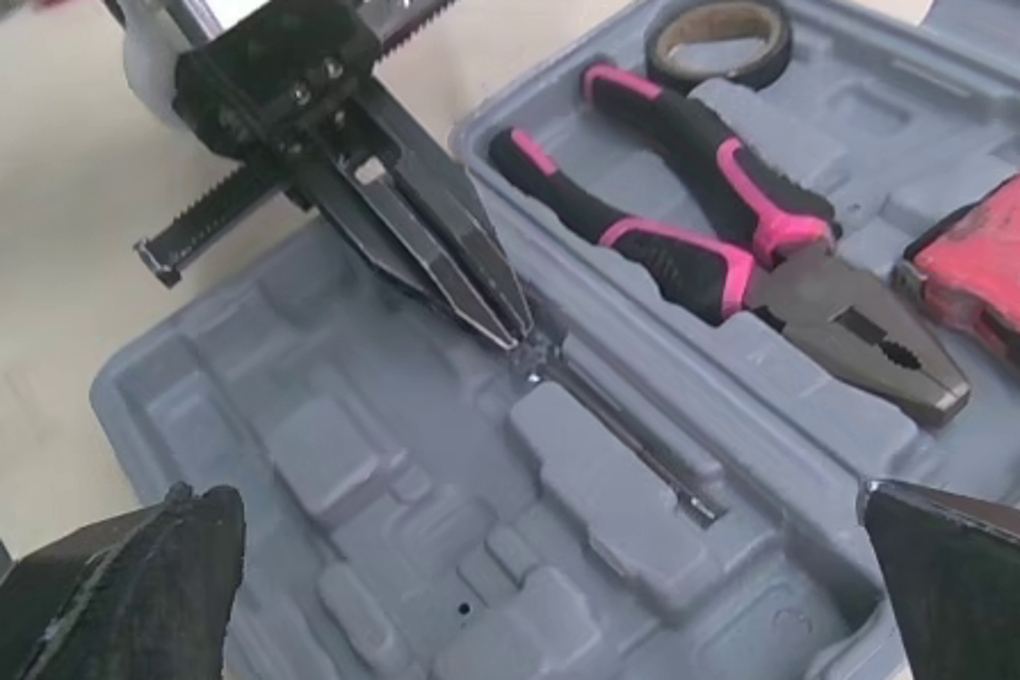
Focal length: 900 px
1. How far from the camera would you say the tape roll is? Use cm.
Maybe 29.6 cm.
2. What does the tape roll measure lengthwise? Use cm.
Maybe 4.4 cm.
